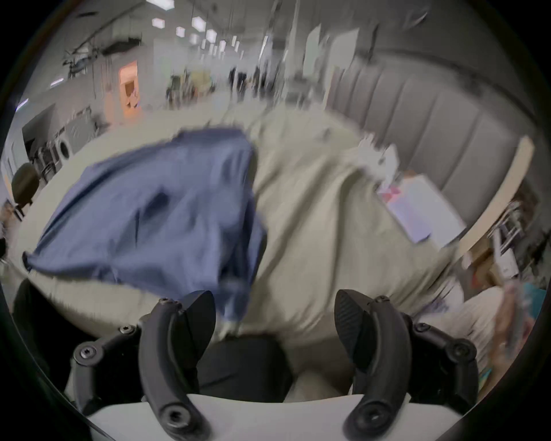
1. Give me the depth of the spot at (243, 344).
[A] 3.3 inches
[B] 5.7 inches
[B]
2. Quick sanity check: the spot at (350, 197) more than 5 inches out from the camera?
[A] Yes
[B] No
[A]
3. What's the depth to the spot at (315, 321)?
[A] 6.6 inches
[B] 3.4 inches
[A]
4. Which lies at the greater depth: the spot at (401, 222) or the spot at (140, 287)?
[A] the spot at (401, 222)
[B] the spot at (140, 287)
[A]
